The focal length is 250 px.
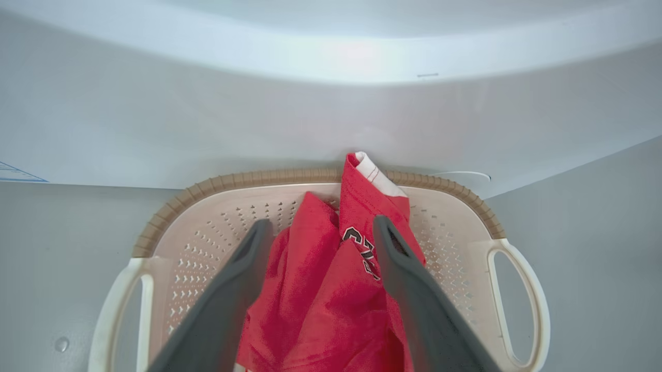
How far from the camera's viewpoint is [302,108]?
0.474ft

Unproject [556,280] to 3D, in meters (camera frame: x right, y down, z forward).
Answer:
(0.369, 0.162, 0.394)

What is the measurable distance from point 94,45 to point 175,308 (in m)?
0.191

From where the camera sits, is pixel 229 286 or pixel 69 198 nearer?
pixel 229 286

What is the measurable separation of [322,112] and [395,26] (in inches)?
2.28

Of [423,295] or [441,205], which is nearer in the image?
[423,295]

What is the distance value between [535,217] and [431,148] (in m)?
0.357

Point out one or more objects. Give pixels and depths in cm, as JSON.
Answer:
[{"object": "red clothes", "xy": [315, 289], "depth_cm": 18.8}]

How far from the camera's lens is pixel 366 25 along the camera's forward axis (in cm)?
11.5

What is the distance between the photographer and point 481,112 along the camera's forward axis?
0.161 meters

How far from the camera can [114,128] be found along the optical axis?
0.147 m

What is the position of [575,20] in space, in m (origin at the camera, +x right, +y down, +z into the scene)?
(0.113, -0.074, 0.107)

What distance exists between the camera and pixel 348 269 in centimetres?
18.2

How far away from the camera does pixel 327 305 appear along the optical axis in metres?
0.166

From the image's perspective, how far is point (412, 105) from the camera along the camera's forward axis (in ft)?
0.490

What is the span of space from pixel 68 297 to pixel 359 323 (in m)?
0.327

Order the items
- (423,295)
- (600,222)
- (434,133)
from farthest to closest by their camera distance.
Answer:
(600,222)
(434,133)
(423,295)

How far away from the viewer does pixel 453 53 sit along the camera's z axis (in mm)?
125
